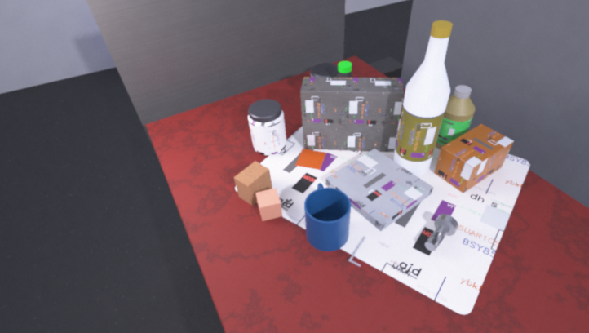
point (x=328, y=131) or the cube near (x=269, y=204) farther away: Point (x=328, y=131).
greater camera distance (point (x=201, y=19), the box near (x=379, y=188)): Point (x=201, y=19).
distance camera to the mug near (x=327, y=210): 66.4 cm.
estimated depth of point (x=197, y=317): 133.2 cm.
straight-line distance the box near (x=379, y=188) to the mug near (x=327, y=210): 11.9 cm.
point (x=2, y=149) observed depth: 220.2 cm.
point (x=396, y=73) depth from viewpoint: 214.2 cm.
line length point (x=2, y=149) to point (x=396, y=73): 246.3 cm.
